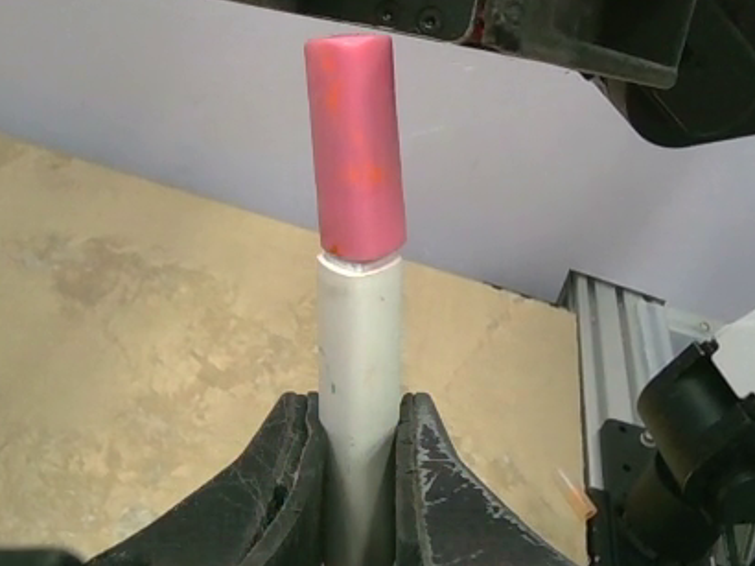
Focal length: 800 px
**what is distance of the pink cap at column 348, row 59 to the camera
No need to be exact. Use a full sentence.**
From the lens, the pink cap at column 348, row 59 is about 10 cm away.

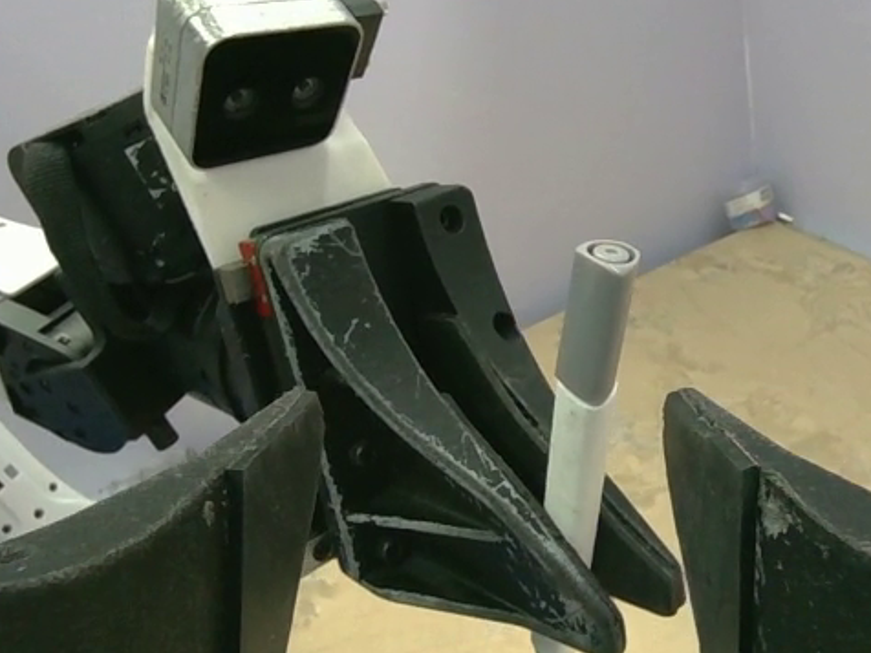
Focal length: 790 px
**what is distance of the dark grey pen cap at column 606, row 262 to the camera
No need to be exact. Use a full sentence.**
From the lens, the dark grey pen cap at column 606, row 262 is about 14 cm away.

